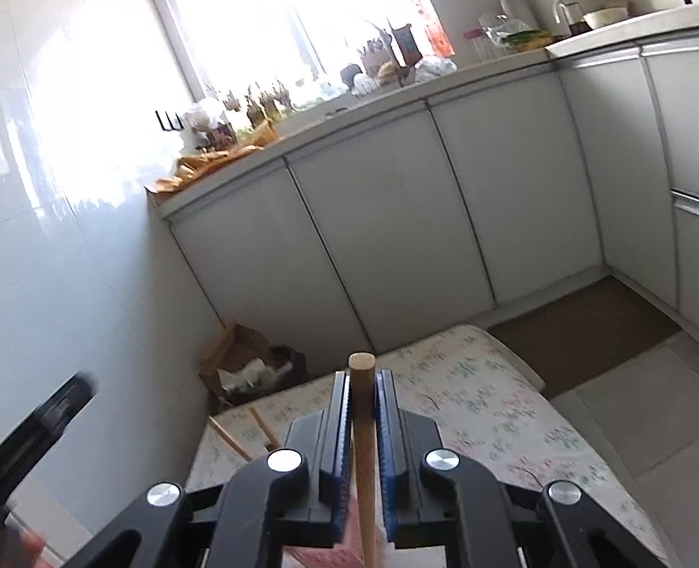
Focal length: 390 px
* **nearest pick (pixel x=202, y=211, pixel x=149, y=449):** Pixel x=149, y=449.
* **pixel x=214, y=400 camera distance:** 963 mm.
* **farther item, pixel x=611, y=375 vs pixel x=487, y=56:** Pixel x=487, y=56.
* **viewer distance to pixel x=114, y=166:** 873 mm.
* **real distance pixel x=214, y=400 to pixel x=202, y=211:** 518 mm.
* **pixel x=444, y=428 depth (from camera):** 514 mm.
